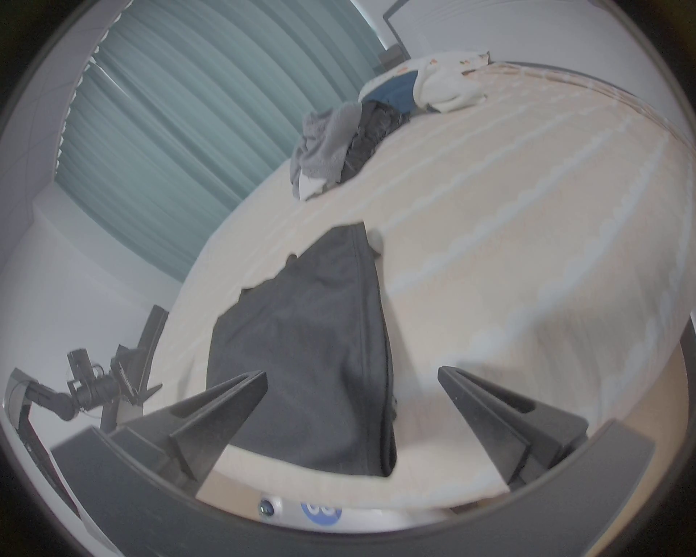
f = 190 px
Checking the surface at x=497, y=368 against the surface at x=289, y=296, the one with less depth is the surface at x=497, y=368.
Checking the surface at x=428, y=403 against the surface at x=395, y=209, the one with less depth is the surface at x=428, y=403.
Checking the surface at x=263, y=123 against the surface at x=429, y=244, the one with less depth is the surface at x=429, y=244.
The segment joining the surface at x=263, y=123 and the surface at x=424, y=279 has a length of one hundred sixty-six centimetres.
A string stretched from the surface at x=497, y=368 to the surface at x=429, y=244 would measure twelve centimetres.
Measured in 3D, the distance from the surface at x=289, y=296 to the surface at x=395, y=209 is sixteen centimetres.
